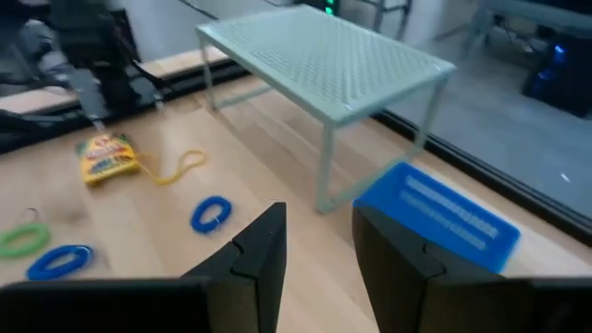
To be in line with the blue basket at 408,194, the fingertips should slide 144 mm right.
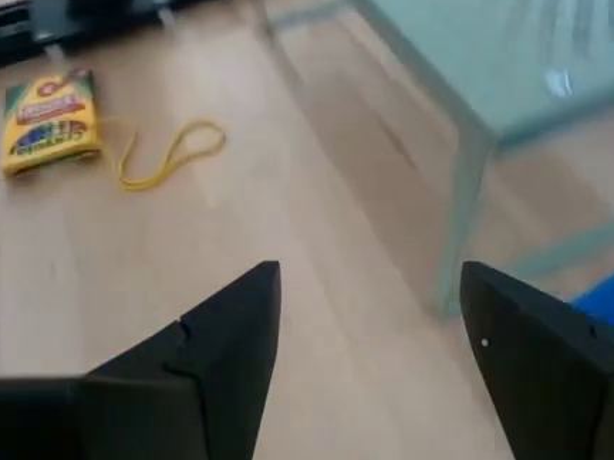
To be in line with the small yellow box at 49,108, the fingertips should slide 244 mm left.
